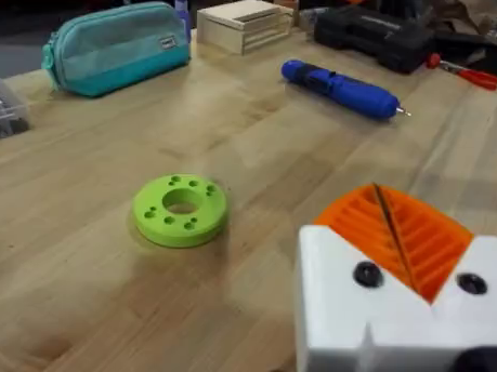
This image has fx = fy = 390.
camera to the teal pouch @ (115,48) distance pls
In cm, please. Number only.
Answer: 56.5
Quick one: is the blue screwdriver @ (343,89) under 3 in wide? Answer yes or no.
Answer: Yes.
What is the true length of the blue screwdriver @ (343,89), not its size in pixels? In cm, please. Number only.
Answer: 21.1
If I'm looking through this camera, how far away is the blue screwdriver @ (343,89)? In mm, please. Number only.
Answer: 628
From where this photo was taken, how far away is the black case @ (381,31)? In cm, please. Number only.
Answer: 80.8
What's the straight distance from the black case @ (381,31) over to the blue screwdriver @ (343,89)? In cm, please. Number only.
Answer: 26.4
